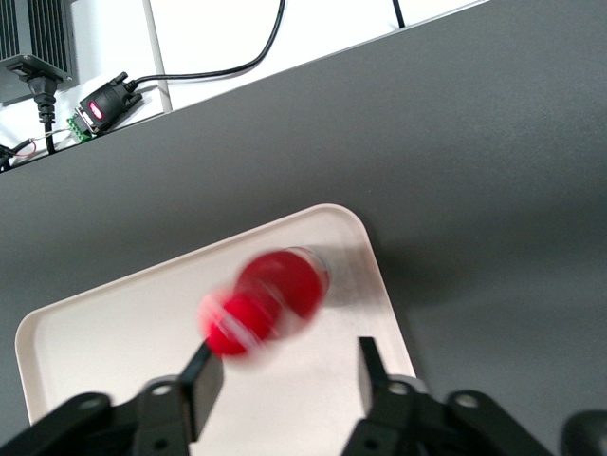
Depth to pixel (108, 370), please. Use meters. 0.348 meters
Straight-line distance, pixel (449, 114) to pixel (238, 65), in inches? 7.7 inches
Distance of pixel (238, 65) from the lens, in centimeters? 34.1 centimeters
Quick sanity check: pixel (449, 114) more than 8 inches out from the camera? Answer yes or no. yes
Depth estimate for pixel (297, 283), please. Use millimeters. 169 millimeters
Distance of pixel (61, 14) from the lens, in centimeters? 37.3 centimeters
